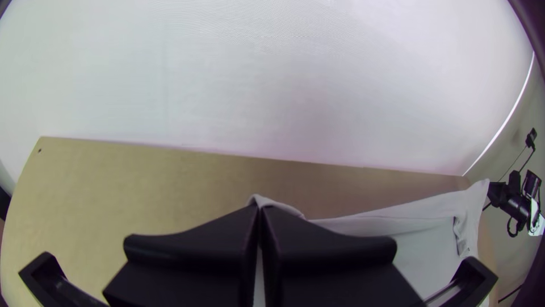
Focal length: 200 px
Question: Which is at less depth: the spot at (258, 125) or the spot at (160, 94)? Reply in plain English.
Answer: That's the spot at (160, 94).

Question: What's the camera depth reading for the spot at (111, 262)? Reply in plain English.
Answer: It's about 11.2 cm away.

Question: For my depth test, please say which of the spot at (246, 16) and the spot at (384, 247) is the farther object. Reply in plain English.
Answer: The spot at (246, 16) is more distant.

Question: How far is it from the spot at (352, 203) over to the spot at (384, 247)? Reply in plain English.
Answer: About 20.4 cm.

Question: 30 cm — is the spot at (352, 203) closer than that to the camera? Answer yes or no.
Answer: Yes

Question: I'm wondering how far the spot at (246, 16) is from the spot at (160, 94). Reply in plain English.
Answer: Straight line: 10.5 cm.

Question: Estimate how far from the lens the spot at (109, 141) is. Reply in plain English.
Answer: The depth is 18.8 cm.

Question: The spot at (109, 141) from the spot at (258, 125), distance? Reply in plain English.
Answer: Estimated: 18.5 cm.

